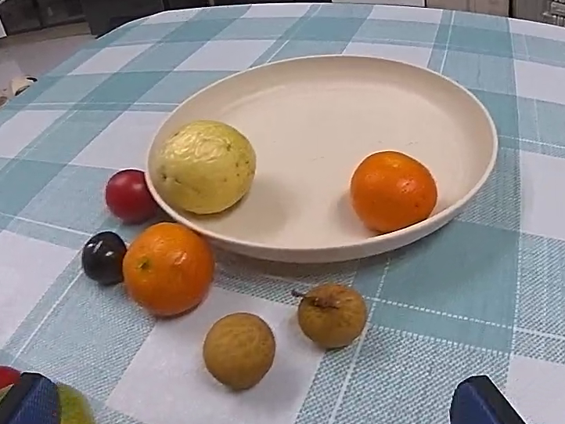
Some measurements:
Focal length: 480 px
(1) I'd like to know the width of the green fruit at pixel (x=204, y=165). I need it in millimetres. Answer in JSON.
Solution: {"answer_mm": 50}
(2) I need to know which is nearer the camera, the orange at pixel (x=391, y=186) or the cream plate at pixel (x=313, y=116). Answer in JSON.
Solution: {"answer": "orange"}
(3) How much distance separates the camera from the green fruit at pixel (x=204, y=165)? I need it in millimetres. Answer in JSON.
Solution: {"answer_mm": 223}
